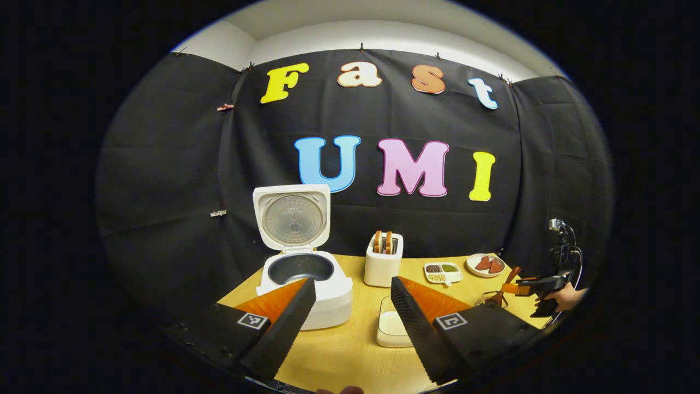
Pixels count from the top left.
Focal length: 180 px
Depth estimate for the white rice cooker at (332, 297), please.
It's roughly 31.4 centimeters from the lens.
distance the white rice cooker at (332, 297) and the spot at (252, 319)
30.0 centimeters or so.
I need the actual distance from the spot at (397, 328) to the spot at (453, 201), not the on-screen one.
About 71.0 centimeters.
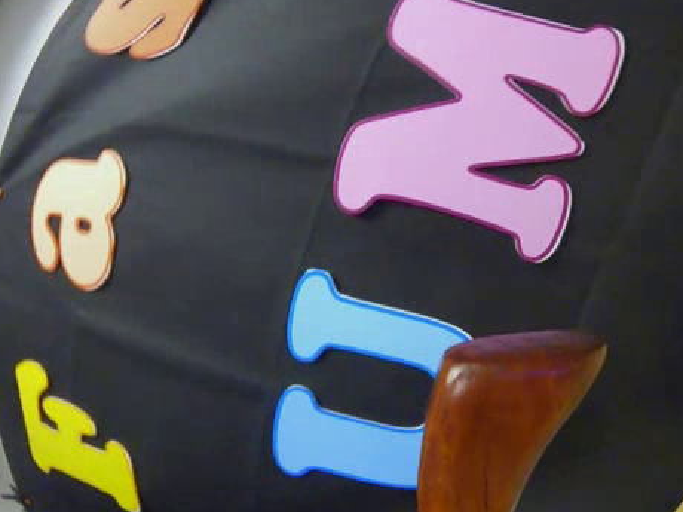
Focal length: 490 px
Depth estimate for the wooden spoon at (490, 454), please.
It's roughly 7.7 centimeters from the lens.
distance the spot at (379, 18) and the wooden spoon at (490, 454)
63.7 centimeters or so.
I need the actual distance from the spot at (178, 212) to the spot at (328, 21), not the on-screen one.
About 36.1 centimeters.
